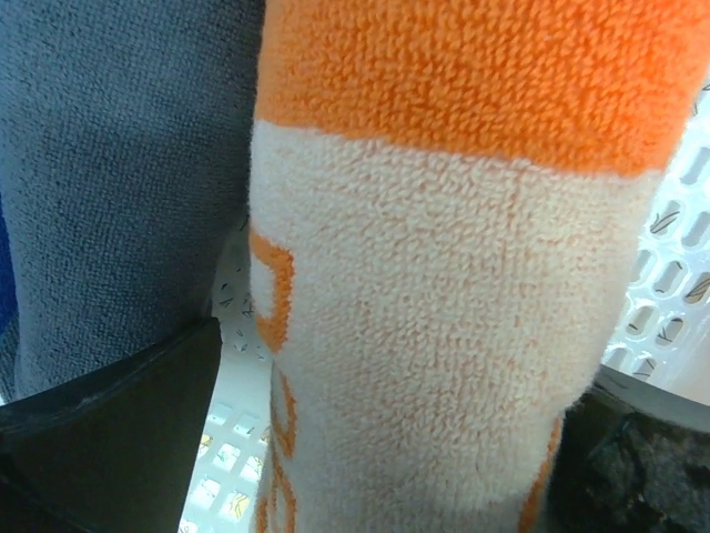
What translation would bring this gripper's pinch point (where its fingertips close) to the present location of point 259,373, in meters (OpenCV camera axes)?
(-0.039, 0.023, 0.042)

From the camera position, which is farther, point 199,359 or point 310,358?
point 199,359

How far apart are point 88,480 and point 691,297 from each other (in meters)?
0.162

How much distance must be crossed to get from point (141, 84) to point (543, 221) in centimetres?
8.3

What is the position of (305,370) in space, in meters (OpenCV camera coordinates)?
(-0.008, 0.016, 0.075)

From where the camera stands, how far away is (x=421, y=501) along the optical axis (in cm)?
7.5

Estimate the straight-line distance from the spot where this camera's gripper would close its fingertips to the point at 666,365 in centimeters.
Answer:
10.0

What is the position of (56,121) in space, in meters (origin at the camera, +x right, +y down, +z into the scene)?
(-0.062, -0.030, 0.099)

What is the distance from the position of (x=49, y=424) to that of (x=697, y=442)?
0.090 m

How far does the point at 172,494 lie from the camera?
0.113 m

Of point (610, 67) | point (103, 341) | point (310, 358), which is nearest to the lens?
point (610, 67)

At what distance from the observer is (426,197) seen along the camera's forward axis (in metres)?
0.061

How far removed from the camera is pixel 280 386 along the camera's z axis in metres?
0.082

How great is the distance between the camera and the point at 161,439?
0.107 m

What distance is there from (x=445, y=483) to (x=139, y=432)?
0.204 feet

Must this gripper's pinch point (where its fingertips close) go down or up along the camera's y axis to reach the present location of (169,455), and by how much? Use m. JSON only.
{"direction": "down", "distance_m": 0.025}

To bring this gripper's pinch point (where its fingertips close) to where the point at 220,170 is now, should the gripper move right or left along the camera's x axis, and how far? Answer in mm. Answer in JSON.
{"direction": "left", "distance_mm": 32}

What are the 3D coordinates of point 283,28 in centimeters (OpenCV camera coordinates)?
(-0.9, -3.1, 6.3)

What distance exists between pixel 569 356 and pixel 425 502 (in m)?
0.032

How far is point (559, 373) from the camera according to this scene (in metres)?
0.069

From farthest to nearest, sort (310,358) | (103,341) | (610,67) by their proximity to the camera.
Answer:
1. (103,341)
2. (310,358)
3. (610,67)

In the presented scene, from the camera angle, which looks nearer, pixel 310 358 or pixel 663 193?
pixel 310 358

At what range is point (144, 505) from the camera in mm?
99

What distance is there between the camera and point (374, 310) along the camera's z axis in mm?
67

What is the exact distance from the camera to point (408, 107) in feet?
0.190

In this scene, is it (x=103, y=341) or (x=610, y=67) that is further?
(x=103, y=341)

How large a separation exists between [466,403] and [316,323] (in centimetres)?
2.5
